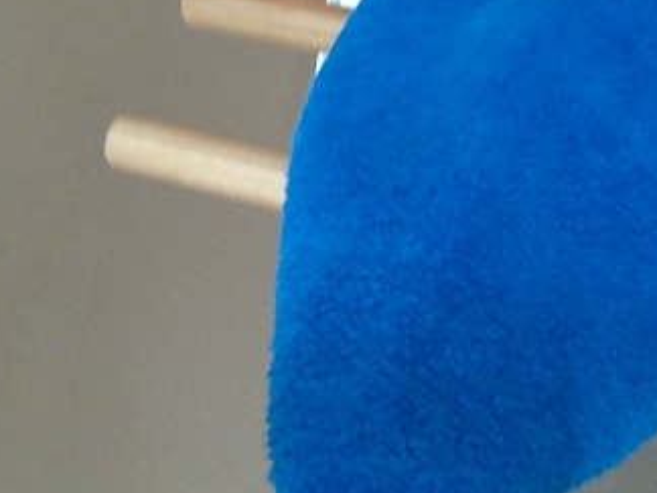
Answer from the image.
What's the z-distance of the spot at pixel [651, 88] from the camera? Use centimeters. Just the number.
15.8
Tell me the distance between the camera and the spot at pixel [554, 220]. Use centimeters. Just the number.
14.1
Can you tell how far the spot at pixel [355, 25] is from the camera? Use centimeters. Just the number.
19.2
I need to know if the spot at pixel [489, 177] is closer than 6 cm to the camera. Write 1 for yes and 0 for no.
0
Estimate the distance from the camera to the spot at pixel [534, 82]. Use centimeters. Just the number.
16.2
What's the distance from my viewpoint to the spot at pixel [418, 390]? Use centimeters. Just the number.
12.2
